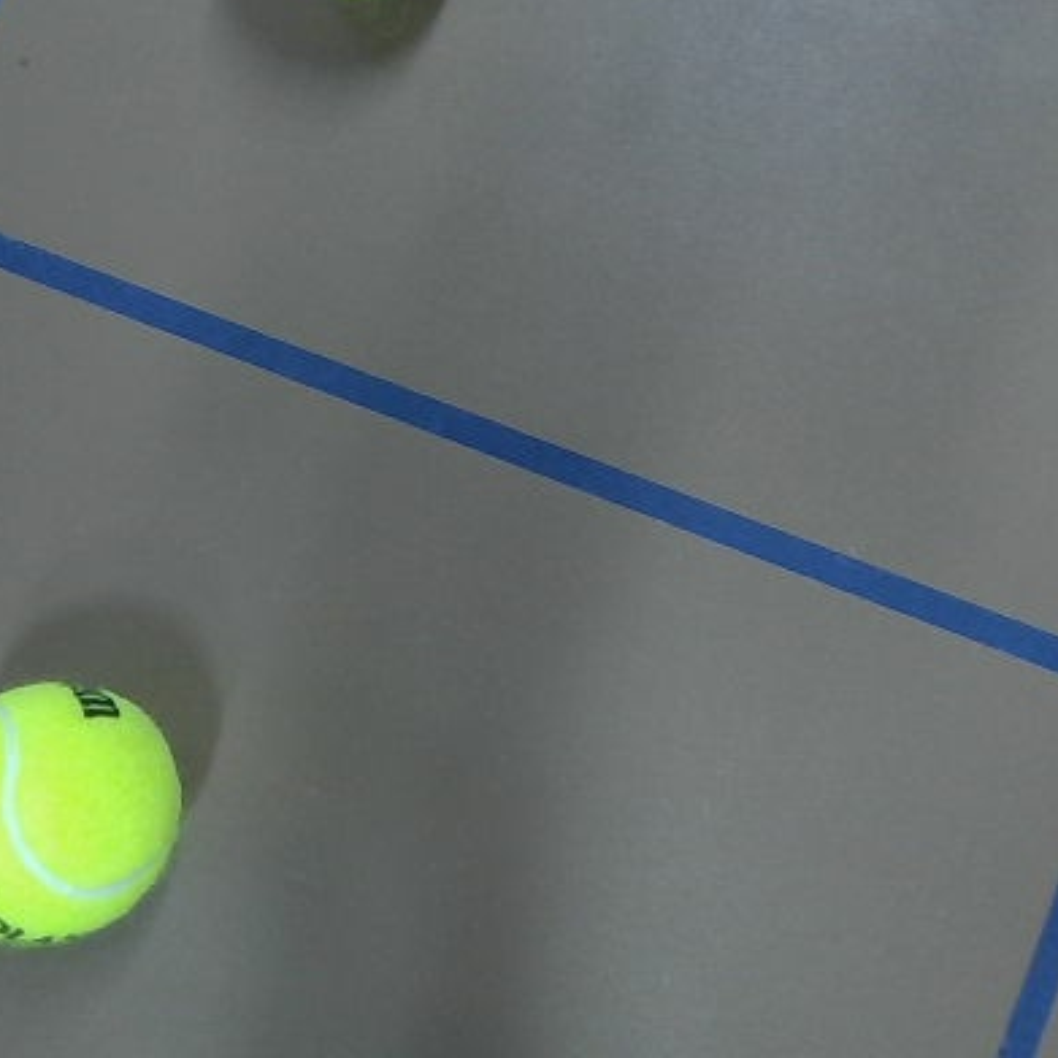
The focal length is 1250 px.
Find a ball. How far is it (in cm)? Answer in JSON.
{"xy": [47, 799], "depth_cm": 31.2}
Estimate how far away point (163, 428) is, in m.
0.379
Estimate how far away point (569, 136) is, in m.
0.380
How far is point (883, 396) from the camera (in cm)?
37.3
